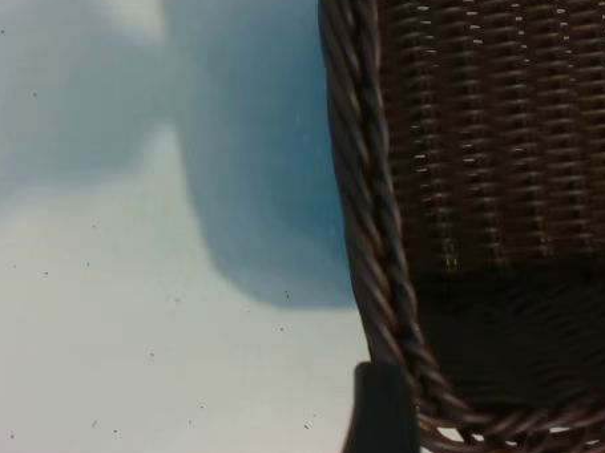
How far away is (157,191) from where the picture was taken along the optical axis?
143mm

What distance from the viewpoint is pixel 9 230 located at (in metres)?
0.134

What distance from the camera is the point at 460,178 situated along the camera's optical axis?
15.4cm

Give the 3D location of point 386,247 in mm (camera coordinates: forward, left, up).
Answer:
(117, -14, -4)

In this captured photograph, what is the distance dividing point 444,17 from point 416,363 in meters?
0.078

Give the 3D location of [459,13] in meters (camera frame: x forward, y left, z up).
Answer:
(0.153, -0.035, 0.048)

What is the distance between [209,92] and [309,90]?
0.023 m

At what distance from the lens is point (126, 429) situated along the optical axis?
0.139 m

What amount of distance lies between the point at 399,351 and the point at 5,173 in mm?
83

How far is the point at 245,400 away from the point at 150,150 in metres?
0.056

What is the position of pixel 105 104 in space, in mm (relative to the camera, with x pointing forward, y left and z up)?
(141, 41, 25)

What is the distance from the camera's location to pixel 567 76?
0.520 ft

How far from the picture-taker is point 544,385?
0.433ft

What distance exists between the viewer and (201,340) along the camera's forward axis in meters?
0.145

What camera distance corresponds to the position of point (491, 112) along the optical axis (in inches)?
6.09

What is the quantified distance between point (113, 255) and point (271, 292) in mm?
34

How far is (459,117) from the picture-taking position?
15.3 cm

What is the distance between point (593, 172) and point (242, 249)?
82 mm
